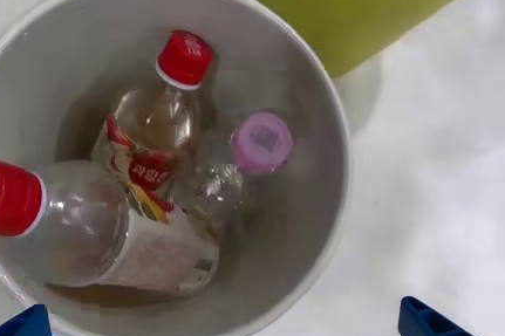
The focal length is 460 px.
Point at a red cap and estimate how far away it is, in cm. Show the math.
Pixel: (184, 59)
Endpoints: (173, 80), (197, 37)
Apparent size = √((197 − 173)² + (80 − 37)²) = 49 px
True size ≈ 3.4 cm
Depth = focal length × true size ÷ apparent size = 460 × 3.4 ÷ 49 = 31.9 cm
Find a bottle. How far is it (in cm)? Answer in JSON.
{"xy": [145, 137], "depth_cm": 32.7}
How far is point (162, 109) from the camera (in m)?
0.322
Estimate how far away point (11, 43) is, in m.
0.262
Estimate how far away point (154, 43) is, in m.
0.330
